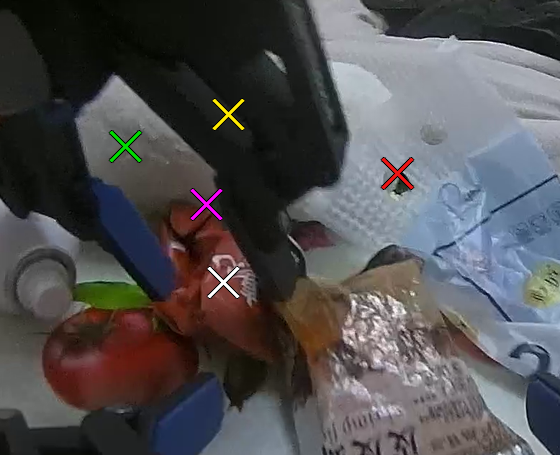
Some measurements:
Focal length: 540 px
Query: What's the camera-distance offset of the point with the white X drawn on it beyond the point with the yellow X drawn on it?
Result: Just about 5.8 centimetres.
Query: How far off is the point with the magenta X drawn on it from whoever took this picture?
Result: 28.3 centimetres.
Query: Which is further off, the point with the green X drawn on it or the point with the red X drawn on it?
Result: the point with the red X drawn on it
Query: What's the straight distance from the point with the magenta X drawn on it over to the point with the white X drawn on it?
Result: It's about 7.4 centimetres.
